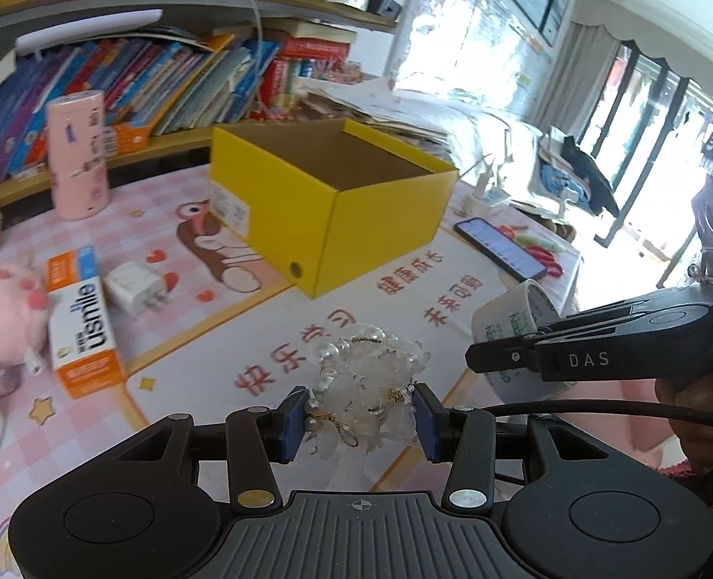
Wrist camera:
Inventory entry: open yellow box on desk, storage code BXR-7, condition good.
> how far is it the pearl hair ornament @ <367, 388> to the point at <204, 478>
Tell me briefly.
Looks like 148 mm.
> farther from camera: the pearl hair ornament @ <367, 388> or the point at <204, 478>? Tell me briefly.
The point at <204, 478>.
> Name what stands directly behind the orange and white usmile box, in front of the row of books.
A pink cylindrical container
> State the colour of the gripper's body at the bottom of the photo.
Black
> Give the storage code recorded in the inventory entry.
The recorded storage code is BXR-7.
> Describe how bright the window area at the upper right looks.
Very bright, overexposed
